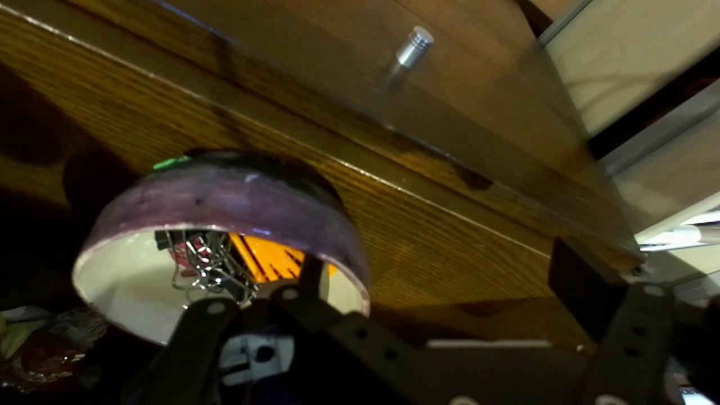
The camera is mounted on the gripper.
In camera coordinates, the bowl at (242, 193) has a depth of 13.6cm.
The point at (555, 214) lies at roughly 20.7cm from the camera.
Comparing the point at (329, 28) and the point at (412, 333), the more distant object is the point at (412, 333).
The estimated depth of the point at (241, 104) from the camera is 14.7cm.
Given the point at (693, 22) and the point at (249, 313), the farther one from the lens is the point at (693, 22).
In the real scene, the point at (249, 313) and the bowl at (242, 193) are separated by 4.0cm, point to point.
